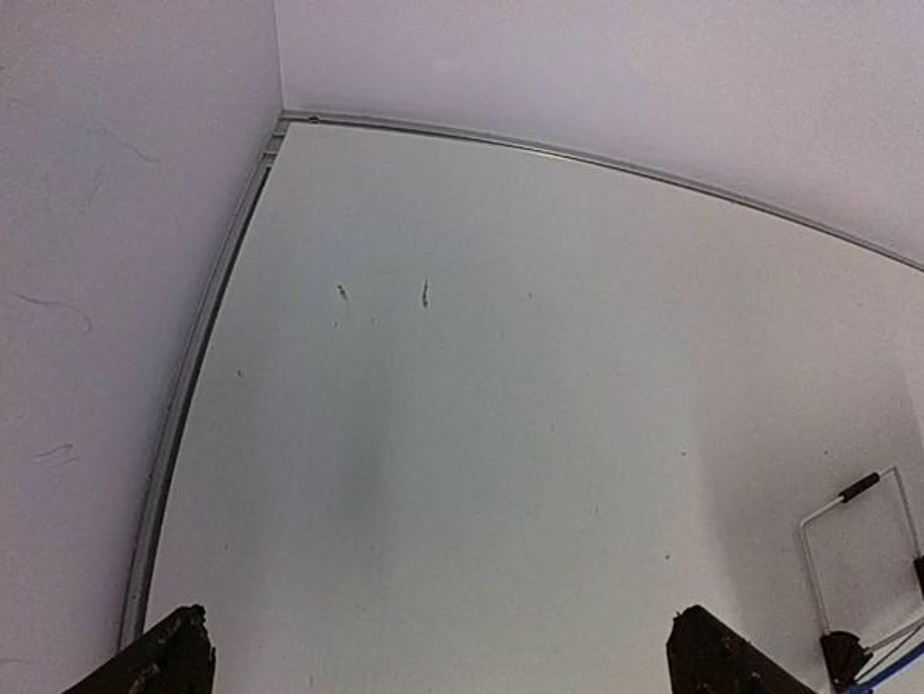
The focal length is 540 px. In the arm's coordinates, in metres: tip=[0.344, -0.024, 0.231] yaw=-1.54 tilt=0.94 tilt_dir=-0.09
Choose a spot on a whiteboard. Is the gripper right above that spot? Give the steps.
Whiteboard: pixel (527, 406)
Spot straight below the gripper: (388, 635)
Offset right in the picture ≈ 0.093 m
Offset up in the picture ≈ 0.156 m
Picture right, in the arm's axes = (cos(yaw), sin(yaw)) = (cos(-1.54), sin(-1.54)) = (0.031, -1.000)
Picture up, in the arm's axes = (-sin(yaw), cos(yaw)) = (1.000, 0.031)
Move = offset right · picture right + offset up · picture up = 0.093 · (0.031, -1.000) + 0.156 · (1.000, 0.031) = (0.159, -0.088) m
Target = tip + move = (0.344, -0.024) + (0.159, -0.088) = (0.503, -0.112) m
Distance to move = √(0.159² + (-0.088)²) = 0.182 m
Lined up (within 0.02 m)? 0.182 ≥ 0.02, so no
